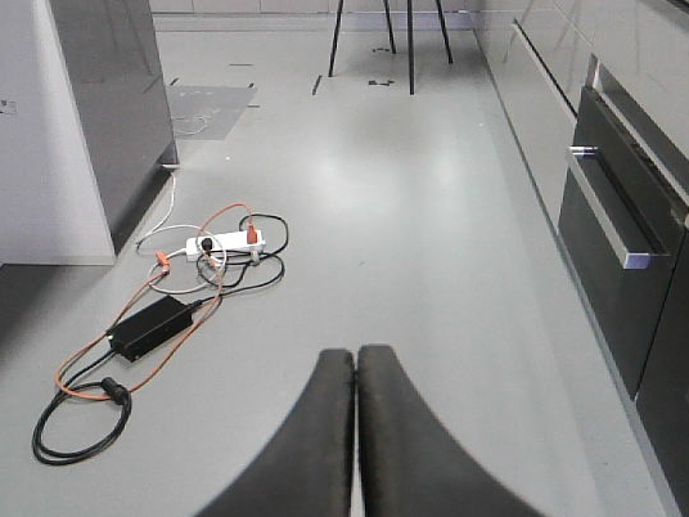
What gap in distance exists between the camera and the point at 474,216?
6.431 feet

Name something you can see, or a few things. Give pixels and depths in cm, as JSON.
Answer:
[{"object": "floor", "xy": [382, 206], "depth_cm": 203.1}]

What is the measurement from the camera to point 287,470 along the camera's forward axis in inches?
3.09

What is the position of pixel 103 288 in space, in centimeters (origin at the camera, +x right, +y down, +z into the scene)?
(-63.5, 7.9, 170.0)

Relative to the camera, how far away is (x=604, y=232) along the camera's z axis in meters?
1.305

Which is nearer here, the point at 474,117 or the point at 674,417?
the point at 674,417

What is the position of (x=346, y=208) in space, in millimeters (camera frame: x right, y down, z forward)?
(6, -158, 2030)

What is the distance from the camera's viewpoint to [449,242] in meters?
1.845

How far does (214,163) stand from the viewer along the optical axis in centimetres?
232.0

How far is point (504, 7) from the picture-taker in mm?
2520

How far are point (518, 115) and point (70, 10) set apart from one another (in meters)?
1.499

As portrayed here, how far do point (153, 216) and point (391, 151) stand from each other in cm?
90.3

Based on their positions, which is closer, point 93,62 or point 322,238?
point 93,62

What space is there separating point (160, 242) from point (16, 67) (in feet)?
1.985

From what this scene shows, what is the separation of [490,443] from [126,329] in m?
0.835

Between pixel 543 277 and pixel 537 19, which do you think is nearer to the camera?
pixel 543 277

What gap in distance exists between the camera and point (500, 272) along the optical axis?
1718 mm

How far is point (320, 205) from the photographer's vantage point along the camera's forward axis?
2050 mm
